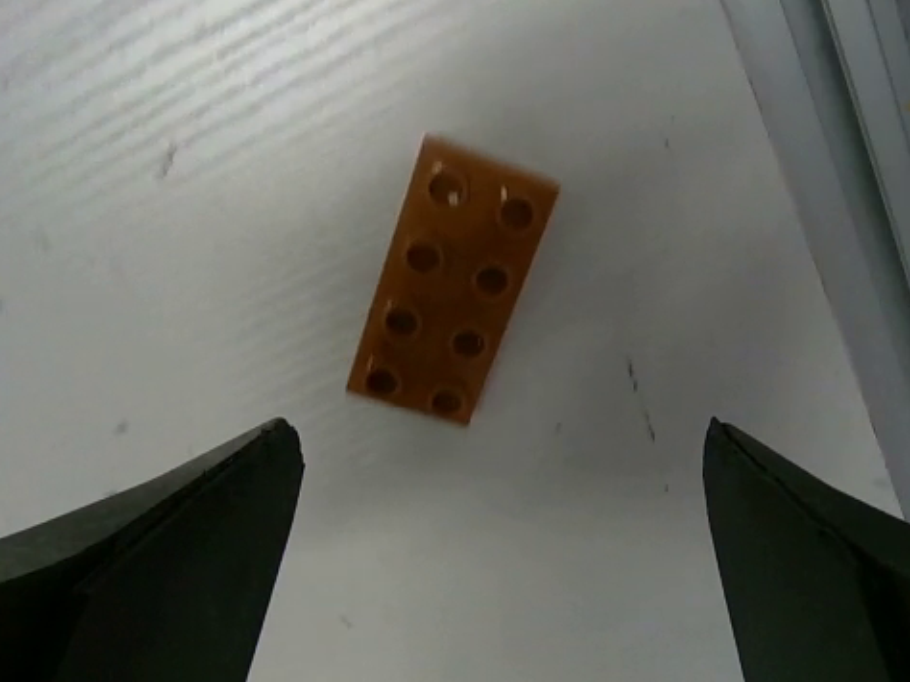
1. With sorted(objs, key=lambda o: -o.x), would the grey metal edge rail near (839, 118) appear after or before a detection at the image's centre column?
Before.
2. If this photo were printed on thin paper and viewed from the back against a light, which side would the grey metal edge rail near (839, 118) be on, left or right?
Left.
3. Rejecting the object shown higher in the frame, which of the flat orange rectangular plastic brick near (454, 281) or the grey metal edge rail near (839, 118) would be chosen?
The flat orange rectangular plastic brick.
